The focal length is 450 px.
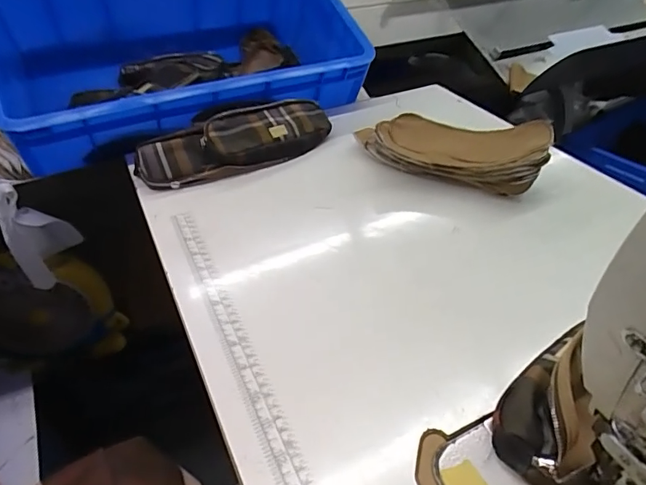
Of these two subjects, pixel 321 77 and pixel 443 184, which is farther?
pixel 321 77

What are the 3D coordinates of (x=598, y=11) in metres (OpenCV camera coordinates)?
(0.888, -0.743, 1.440)

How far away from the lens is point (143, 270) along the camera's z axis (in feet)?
2.90

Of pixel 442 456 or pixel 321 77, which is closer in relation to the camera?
pixel 442 456

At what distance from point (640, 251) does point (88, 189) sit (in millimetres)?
674

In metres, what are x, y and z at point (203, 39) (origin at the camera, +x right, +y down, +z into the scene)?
(-0.235, -0.402, 0.885)

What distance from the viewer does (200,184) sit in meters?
0.55

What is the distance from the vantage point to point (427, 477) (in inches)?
11.58

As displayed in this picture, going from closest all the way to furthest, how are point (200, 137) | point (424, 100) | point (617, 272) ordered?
point (617, 272), point (200, 137), point (424, 100)

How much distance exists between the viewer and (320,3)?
78.0cm

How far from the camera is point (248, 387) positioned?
345 millimetres

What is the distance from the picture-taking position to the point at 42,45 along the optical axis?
2.457 feet

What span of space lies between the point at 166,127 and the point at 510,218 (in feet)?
1.51

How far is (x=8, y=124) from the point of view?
50.6cm

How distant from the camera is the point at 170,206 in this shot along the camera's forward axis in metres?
0.53

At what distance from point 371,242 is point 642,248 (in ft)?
1.40

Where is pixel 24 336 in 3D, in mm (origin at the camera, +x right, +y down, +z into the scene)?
(-557, 176, 834)

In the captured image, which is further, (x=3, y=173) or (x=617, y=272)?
(x=3, y=173)

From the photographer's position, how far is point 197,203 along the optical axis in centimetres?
55.9

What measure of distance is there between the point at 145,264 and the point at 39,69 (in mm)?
383

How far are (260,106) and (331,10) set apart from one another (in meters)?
0.29

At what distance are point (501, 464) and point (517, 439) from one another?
0.02 metres

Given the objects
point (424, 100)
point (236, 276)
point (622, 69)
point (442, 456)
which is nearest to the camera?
point (442, 456)
